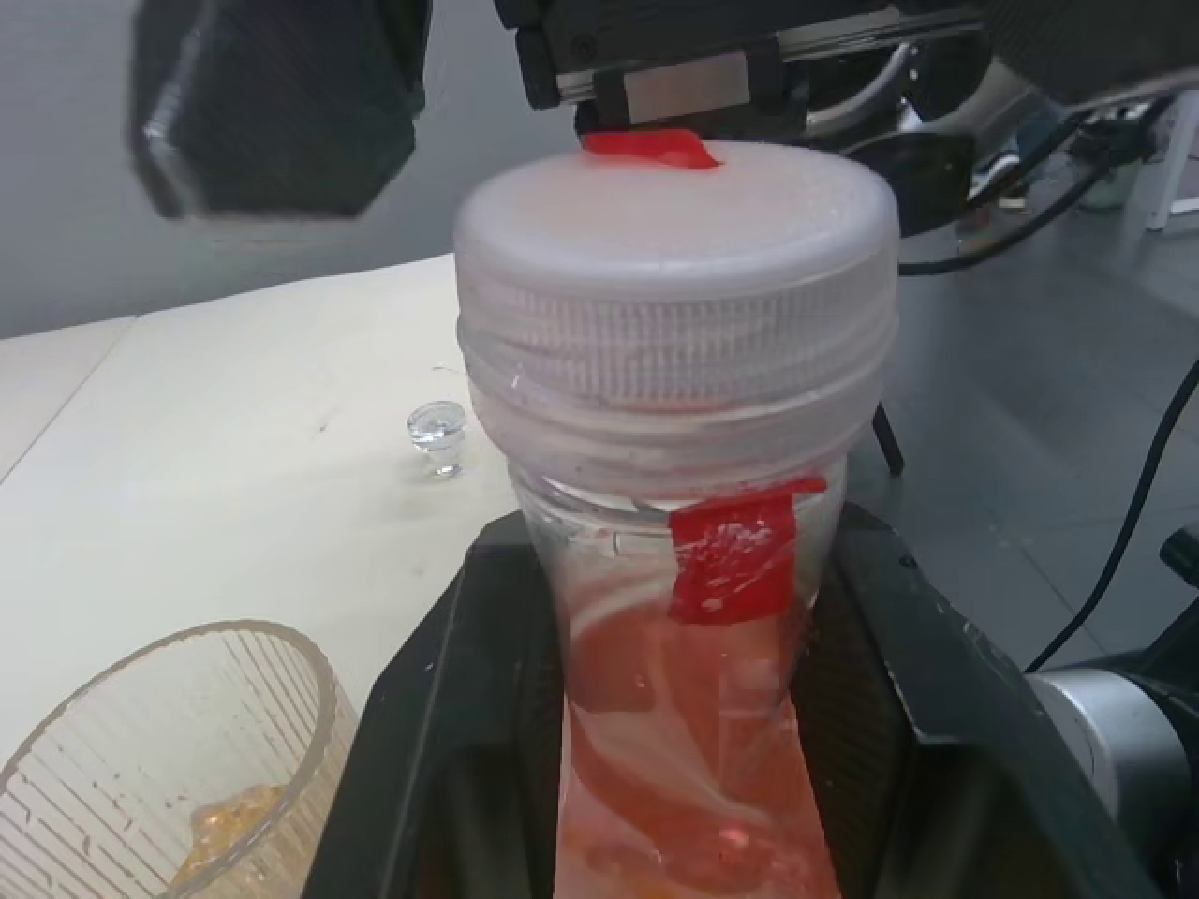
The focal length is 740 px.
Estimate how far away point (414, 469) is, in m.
0.374
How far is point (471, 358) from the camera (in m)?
0.062
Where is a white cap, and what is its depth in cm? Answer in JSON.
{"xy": [677, 332], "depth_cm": 5.2}
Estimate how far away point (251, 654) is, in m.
0.184
